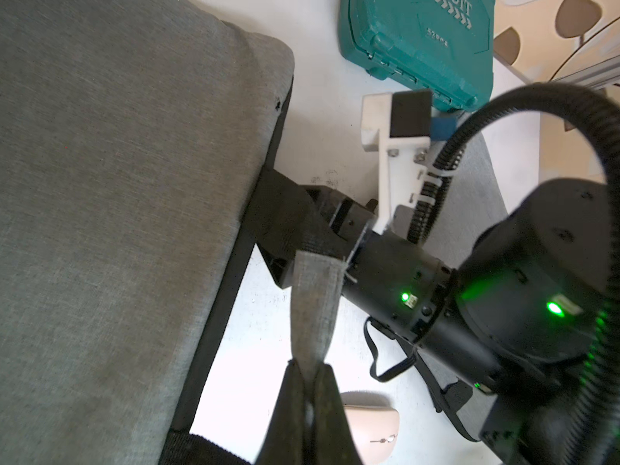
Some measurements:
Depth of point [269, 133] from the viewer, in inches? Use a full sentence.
The distance from the camera to point [269, 133] is 8.1 in.
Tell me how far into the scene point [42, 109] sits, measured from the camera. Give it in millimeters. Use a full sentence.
The camera is separated from point [42, 109] by 150 mm.
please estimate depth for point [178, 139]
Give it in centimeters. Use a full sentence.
Point [178, 139] appears at a camera distance of 18.1 cm.
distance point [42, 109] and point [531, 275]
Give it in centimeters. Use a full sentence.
The estimated distance from point [531, 275] to point [42, 109] is 26.3 cm.
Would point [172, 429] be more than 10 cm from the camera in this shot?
Yep
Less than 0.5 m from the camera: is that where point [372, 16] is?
Yep
